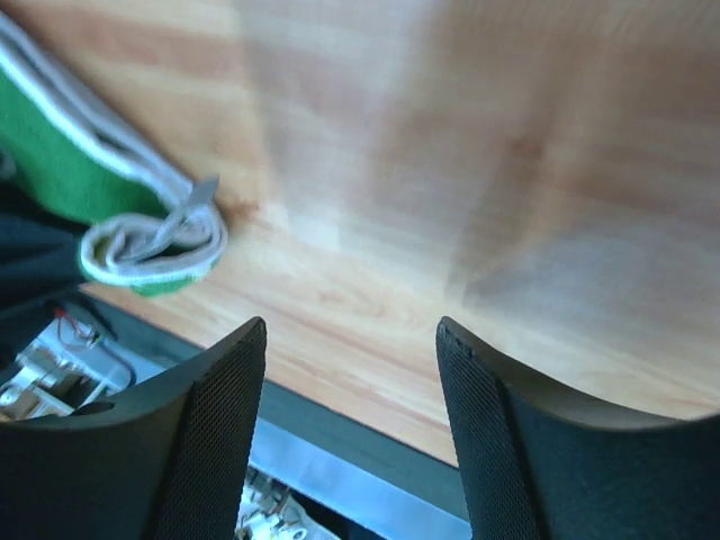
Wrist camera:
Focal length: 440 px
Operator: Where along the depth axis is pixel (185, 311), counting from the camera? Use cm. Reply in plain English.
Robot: About 31.1cm from the camera.
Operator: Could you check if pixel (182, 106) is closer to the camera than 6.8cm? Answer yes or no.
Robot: No.
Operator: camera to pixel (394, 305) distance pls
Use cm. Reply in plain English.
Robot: 17.6cm.
